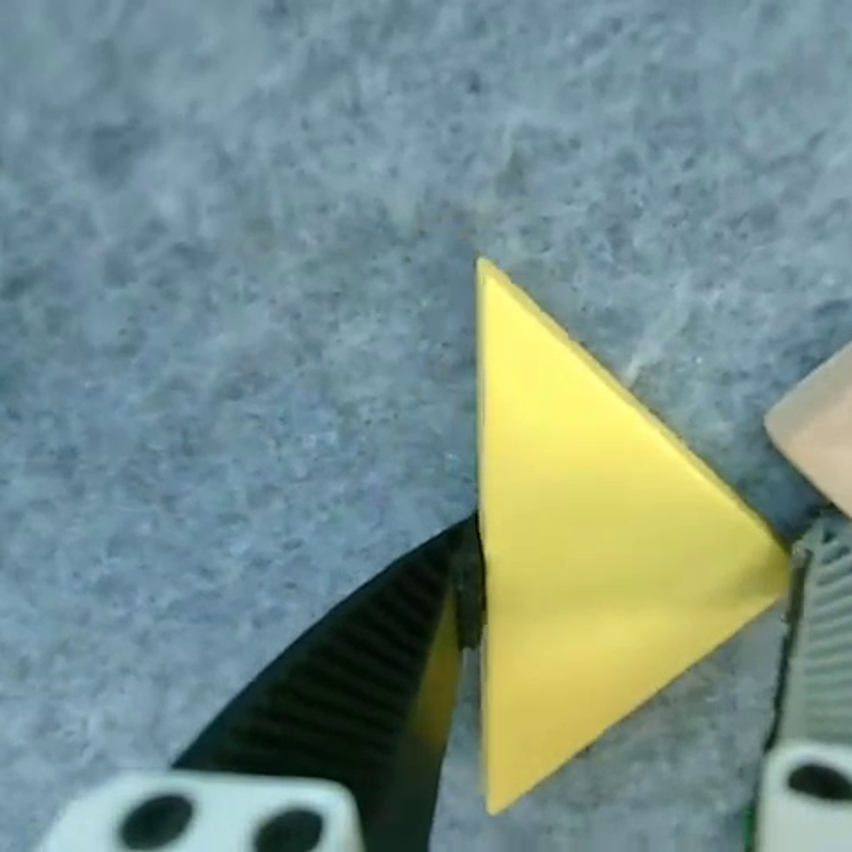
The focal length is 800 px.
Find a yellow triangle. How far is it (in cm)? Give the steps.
Location: (629, 563)
Edges: (482, 536), (771, 533)
Span in the image = sqrt((771 - 482)^2 + (536 - 533)^2) = 289 px
True span ≈ 4.1 cm
Distance = focal length * true span / span in the image = 800 * 4.1 / 289 = 11.3 cm
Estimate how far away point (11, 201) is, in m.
0.092
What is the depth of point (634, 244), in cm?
9.8
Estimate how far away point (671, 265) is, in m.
0.099
